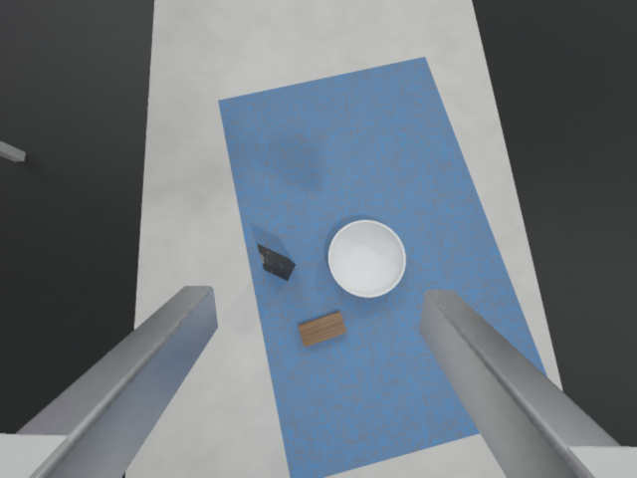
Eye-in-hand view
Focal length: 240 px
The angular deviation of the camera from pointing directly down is 11 degrees.
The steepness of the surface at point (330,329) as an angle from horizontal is 0 degrees.
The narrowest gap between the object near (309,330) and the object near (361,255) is 1.5 inches.
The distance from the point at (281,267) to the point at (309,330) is 4.6 inches.
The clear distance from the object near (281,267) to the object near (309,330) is 3.0 inches.
